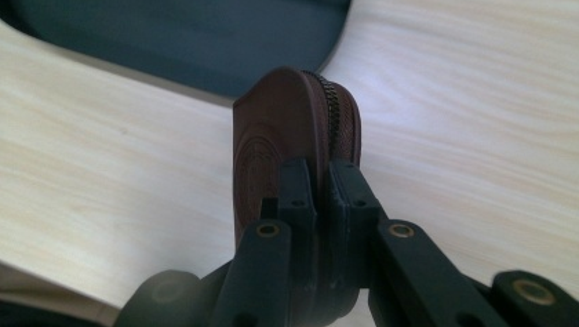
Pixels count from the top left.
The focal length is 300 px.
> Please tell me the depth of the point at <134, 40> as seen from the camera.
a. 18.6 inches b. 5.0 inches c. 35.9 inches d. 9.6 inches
d
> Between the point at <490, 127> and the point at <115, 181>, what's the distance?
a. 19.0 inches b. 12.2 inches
b
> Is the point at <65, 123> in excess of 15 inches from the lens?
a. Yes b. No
b
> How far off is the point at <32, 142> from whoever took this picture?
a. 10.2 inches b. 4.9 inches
a
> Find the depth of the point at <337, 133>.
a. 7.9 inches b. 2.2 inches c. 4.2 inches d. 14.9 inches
c
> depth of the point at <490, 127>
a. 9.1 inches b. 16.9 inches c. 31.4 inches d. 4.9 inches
a
